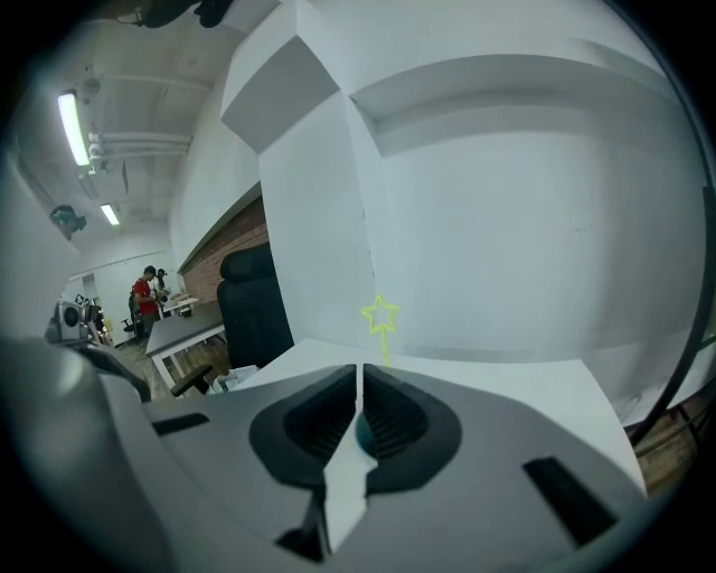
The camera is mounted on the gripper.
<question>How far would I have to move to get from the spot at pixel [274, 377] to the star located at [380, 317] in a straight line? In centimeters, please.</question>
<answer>31.9</answer>
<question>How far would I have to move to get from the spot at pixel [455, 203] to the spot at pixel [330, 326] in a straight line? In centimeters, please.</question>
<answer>51.7</answer>
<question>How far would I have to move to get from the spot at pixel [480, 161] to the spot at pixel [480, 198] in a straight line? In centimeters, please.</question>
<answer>10.6</answer>
